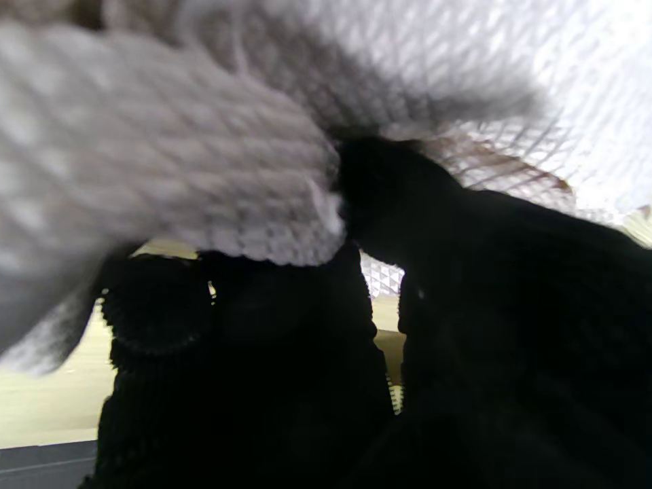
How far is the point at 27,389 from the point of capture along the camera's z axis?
206 mm

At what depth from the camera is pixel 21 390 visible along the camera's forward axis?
0.21 metres

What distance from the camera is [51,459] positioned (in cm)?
44.1

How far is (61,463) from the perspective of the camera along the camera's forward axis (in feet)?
1.48

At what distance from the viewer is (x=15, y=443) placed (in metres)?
0.33
